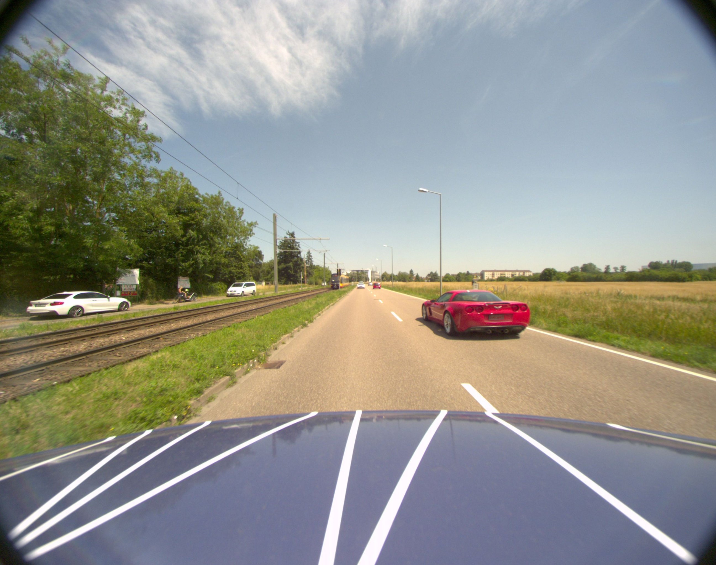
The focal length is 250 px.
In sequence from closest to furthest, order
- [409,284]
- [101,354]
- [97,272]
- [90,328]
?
[101,354] → [90,328] → [97,272] → [409,284]

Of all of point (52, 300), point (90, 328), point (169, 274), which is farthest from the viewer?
point (169, 274)

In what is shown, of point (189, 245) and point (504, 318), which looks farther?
point (189, 245)

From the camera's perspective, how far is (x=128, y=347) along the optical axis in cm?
688

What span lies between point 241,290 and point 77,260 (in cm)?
1821

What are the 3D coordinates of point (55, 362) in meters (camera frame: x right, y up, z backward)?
(-7.04, -1.77, -5.82)

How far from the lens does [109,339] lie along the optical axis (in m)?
8.36

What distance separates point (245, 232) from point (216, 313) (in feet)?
86.3

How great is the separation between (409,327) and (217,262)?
108ft

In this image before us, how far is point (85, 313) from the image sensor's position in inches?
553

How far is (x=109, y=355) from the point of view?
635 cm

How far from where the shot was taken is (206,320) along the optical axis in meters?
11.9

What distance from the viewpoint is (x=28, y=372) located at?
522cm

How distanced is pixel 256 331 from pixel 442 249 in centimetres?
1576

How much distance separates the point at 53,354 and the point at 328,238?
94.4ft

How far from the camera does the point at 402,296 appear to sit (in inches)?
1028

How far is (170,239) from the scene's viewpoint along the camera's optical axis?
22934 mm

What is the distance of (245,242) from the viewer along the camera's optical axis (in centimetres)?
3770

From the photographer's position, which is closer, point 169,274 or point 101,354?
point 101,354

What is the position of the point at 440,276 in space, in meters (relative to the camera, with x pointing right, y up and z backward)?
(6.25, 0.65, -19.41)

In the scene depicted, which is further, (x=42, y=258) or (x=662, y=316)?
(x=42, y=258)

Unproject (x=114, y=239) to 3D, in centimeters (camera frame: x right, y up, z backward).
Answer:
(-1499, 283, -1540)

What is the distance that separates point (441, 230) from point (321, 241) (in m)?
18.6
